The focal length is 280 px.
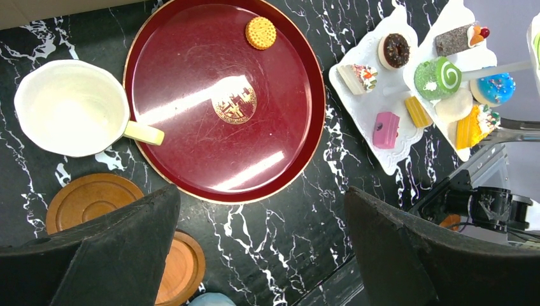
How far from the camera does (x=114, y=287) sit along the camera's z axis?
3.36 inches

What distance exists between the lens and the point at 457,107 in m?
0.40

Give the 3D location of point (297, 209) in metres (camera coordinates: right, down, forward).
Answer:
(0.056, 0.092, 0.474)

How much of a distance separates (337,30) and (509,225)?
50.6 centimetres

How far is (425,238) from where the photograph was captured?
0.07m

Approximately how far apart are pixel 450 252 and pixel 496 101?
511mm

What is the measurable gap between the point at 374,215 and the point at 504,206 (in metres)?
0.61

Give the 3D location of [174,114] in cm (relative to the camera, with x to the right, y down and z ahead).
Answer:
(-12.3, -5.6, 37.6)

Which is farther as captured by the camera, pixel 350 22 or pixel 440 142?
pixel 440 142

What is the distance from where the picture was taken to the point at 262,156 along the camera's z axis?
17.15 inches

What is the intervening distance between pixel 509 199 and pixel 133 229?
0.69 metres

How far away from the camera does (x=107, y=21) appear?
0.34m

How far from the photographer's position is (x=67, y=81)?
231 mm

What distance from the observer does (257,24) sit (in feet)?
1.35

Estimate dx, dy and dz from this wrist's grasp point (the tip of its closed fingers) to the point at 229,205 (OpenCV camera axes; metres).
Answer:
(-0.052, 0.058, 0.270)

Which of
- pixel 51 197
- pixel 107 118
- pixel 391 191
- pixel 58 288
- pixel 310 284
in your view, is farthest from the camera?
pixel 391 191

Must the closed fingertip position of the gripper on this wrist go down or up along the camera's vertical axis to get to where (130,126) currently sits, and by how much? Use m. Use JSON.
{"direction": "up", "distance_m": 0.046}

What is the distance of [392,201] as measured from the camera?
0.58 m

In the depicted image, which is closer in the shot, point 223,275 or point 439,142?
point 223,275

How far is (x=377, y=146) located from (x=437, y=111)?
0.460 feet

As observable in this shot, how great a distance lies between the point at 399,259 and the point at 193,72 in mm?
361

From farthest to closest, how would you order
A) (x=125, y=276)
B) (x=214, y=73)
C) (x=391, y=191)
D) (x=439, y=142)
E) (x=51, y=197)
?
(x=439, y=142)
(x=391, y=191)
(x=214, y=73)
(x=51, y=197)
(x=125, y=276)

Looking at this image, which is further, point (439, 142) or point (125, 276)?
point (439, 142)

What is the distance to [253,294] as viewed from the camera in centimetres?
44.2

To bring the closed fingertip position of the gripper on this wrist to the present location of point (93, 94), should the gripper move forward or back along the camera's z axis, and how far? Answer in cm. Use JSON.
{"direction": "forward", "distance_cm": 9.1}

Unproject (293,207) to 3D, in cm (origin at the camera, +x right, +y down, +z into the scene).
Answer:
(4.8, 8.8, 47.0)

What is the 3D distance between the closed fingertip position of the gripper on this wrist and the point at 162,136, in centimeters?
17.5
